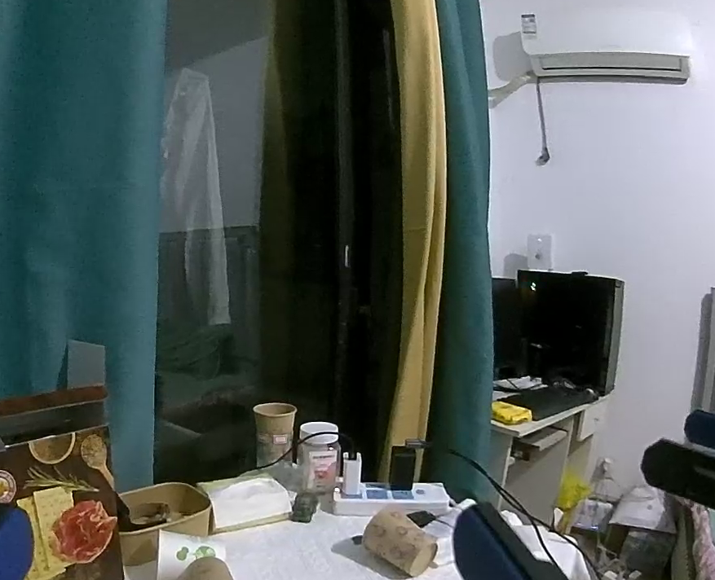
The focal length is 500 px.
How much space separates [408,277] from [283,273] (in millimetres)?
383

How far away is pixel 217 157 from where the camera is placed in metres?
1.112

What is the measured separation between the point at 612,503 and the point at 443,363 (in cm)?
139.5

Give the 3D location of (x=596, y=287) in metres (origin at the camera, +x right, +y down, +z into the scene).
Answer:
(0.939, -0.040, 1.802)

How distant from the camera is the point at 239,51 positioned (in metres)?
1.098

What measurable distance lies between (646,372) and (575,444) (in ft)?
1.689

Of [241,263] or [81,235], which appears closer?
[81,235]

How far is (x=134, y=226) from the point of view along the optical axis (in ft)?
1.866

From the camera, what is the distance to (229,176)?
1.175 meters

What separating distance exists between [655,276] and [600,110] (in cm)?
76.7

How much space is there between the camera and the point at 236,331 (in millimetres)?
1298

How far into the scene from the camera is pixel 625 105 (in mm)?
1969

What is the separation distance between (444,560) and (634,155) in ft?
6.646

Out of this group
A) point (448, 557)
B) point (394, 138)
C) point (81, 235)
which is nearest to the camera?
point (81, 235)

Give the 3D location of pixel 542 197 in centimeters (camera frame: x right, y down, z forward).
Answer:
(86.9, -44.0, 219.6)

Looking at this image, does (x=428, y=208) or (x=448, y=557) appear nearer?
(x=448, y=557)

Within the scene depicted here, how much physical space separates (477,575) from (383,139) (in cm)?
134.8

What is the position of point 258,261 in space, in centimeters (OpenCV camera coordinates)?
(-26.7, -7.8, 134.3)

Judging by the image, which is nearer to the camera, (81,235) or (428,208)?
(81,235)

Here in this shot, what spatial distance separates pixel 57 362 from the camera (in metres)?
0.545

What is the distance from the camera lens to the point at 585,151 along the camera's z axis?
2.082 m

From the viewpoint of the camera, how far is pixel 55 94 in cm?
49.4

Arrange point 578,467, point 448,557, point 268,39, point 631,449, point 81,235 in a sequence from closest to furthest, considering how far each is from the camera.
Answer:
1. point 81,235
2. point 448,557
3. point 268,39
4. point 578,467
5. point 631,449
